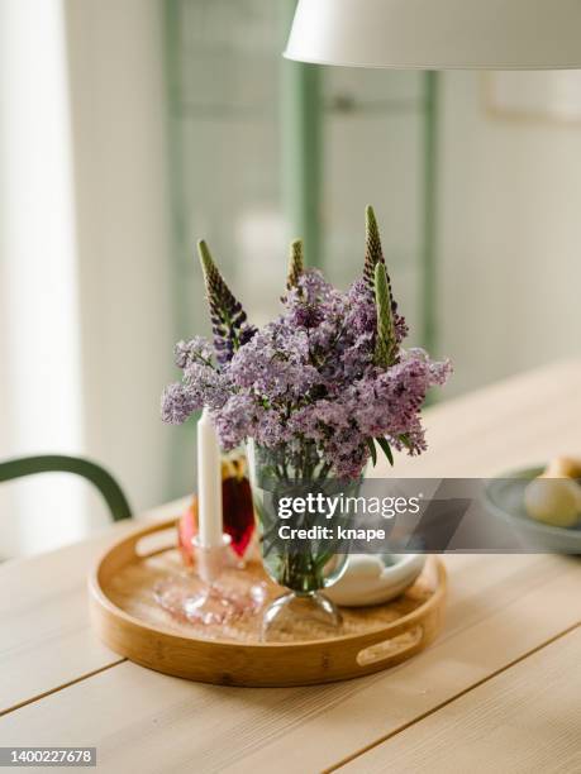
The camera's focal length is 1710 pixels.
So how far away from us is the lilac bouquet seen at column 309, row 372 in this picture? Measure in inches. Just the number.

67

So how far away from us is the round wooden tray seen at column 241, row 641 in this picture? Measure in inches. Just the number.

72

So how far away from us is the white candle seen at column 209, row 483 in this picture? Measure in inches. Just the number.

77

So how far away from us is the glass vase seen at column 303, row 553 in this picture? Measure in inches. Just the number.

72

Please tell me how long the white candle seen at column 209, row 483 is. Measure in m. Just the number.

0.16

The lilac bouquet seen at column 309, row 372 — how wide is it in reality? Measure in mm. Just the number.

273

